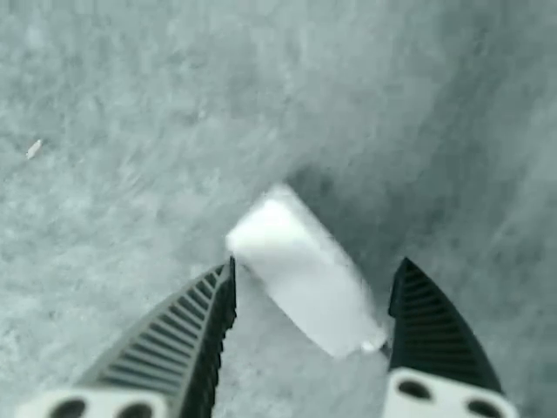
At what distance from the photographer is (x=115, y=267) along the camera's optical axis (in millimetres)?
129

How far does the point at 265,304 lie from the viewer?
0.127 metres

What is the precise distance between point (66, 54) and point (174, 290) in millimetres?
79

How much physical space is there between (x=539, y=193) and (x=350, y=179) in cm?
5.7

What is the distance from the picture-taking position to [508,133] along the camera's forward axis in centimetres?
11.9

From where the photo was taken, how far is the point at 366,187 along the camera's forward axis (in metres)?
0.123

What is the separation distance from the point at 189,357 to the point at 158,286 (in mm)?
51

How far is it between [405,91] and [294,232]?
0.055m

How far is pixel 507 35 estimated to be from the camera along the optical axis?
0.376 ft

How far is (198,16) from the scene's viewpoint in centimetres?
11.5

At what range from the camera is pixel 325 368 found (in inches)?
5.07

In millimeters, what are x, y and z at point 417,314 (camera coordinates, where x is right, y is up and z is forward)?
(35, -26, 96)

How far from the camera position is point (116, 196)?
0.415 feet

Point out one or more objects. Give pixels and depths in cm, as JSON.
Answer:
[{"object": "white socket block", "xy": [305, 271], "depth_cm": 10.9}]

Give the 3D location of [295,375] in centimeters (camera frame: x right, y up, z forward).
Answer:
(0.8, -5.5, 12.9)
